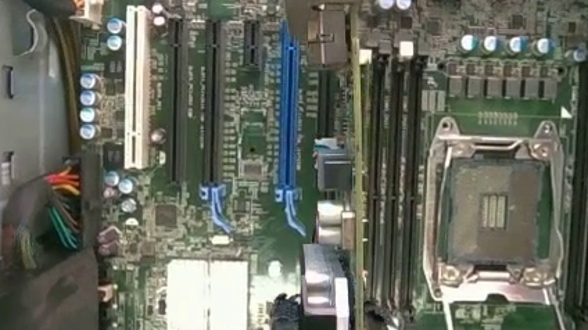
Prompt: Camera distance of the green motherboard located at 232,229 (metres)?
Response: Roughly 0.303 metres from the viewpoint.

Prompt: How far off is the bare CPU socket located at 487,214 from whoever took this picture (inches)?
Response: Close to 11.9 inches.

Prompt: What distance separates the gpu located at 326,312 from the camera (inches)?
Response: Estimated at 5.1 inches.

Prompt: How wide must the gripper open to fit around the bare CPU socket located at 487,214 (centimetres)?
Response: It measures about 5.3 centimetres.

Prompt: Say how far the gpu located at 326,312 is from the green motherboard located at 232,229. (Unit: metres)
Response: approx 0.178 metres

